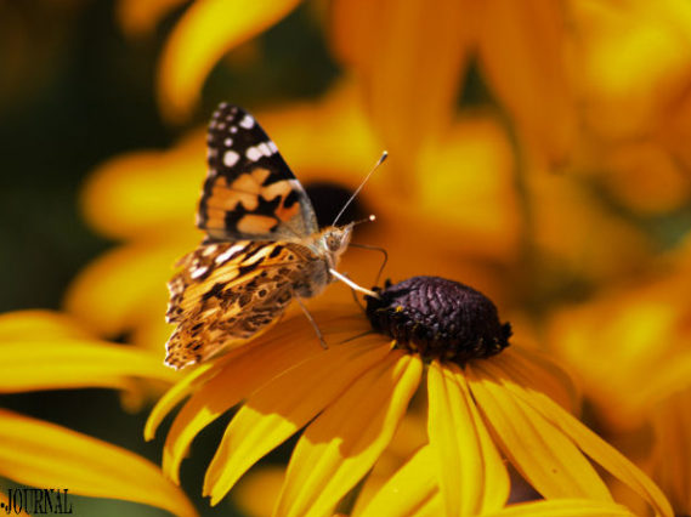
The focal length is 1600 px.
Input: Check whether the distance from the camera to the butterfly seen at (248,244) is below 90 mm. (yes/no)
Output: no
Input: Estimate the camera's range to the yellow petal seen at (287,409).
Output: ~16.0 cm
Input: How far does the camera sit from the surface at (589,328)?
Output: ~25.2 cm
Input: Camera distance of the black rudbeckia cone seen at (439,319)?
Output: ~16.7 cm
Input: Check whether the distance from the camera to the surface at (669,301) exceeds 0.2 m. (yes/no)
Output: yes
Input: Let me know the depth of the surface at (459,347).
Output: ~16.7 cm
